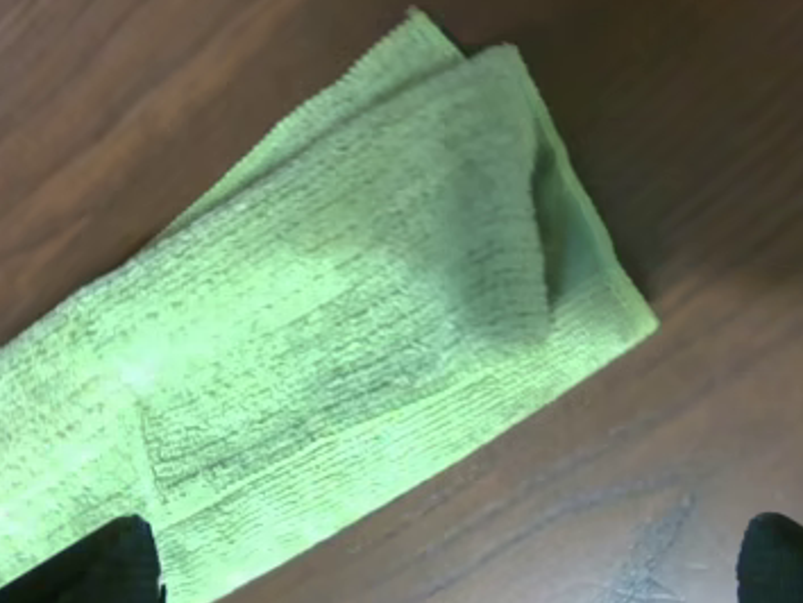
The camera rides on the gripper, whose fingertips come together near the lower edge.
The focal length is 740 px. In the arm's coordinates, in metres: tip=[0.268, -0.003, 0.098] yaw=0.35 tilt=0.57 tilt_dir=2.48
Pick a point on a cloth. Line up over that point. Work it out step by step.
Cloth: at (382, 295)
Spot straight below the gripper: (572, 454)
Gap right in the picture: about -0.046 m
Gap up in the picture: about 0.043 m
Picture right, in the arm's axes = (cos(yaw), sin(yaw)) = (cos(0.35), sin(0.35)) = (0.939, 0.343)
Picture up, in the arm's axes = (-sin(yaw), cos(yaw)) = (-0.343, 0.939)
Move = gap right * picture right + gap up * picture up = -0.046 * (0.939, 0.343) + 0.043 * (-0.343, 0.939) = (-0.058, 0.025) m
New position = tip + move = (0.268, -0.003) + (-0.058, 0.025) = (0.210, 0.022) m
Length of the move = sqrt((-0.058)^2 + 0.025^2) = 0.063 m
Already lined up (within 0.02 m)? 0.063 >= 0.02, so no
